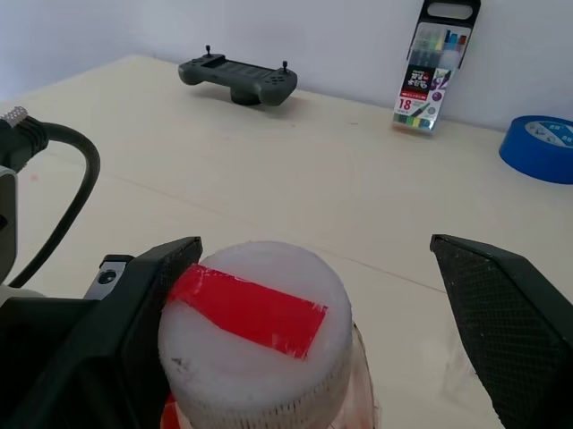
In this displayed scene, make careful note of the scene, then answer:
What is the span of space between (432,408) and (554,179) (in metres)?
0.378

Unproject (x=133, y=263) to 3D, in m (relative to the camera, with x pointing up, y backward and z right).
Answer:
(-0.011, -0.078, -0.033)

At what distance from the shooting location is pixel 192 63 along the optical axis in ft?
1.965

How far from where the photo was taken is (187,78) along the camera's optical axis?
1.964ft

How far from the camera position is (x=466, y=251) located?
0.085 meters

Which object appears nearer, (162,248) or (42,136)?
(162,248)

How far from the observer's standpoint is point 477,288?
80 millimetres

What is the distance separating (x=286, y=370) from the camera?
67 mm

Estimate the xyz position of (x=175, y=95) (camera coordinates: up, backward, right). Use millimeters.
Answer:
(219, -638, -194)

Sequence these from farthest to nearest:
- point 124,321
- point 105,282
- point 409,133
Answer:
point 409,133, point 105,282, point 124,321

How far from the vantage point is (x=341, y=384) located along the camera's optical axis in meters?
0.074

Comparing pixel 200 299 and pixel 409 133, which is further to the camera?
pixel 409 133

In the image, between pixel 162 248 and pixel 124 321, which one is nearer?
pixel 124 321

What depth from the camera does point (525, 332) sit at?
64 mm

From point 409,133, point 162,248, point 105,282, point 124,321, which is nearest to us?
point 124,321

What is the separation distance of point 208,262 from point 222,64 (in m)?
0.606

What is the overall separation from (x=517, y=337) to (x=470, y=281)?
1.9 cm

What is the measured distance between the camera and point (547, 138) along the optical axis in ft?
1.642

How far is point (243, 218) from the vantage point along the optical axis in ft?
1.258

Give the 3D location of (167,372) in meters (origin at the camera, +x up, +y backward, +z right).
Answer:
(-0.030, -0.066, -0.022)

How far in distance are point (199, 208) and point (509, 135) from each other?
440mm

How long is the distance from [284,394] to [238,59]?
0.725 m

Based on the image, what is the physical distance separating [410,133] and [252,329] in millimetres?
547
